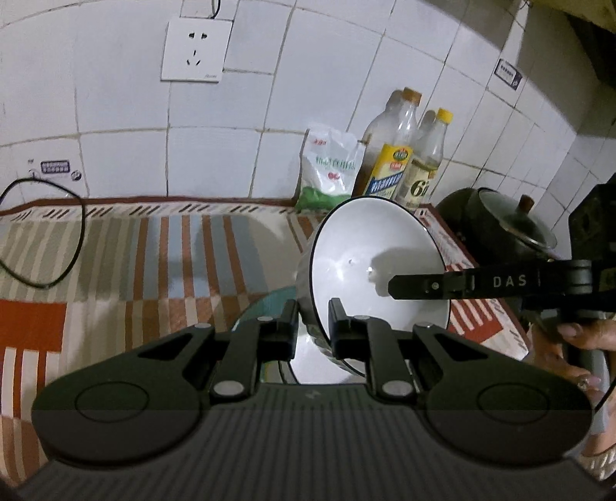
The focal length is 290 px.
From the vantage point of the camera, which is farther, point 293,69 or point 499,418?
point 293,69

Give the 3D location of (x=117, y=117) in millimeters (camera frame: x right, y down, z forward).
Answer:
(-281, -176, 322)

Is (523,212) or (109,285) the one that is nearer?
(109,285)

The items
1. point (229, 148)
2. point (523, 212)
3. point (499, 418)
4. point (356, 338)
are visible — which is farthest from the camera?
point (523, 212)

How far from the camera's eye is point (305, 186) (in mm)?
511

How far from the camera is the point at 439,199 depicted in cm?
70.7

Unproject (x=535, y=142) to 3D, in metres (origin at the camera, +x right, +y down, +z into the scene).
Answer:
(0.723, -0.307, 0.677)

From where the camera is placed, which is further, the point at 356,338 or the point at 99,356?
the point at 99,356

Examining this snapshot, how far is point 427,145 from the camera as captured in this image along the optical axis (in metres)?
0.506

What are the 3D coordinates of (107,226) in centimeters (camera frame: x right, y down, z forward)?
(-31.3, -1.8, 36.1)

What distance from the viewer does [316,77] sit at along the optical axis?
392 millimetres

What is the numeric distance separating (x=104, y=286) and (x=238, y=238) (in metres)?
0.211

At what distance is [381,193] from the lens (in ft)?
1.723

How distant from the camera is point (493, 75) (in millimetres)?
465

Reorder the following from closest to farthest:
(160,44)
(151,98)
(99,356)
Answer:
(99,356) → (160,44) → (151,98)

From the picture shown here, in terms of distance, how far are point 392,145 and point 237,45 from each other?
0.295 metres

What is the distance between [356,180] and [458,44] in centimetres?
35.0

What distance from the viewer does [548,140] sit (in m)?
0.696

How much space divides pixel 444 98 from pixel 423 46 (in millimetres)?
129

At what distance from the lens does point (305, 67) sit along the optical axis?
1.231ft

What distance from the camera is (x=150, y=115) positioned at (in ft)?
1.128

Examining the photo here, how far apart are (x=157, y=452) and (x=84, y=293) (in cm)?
35.6

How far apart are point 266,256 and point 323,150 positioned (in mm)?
207
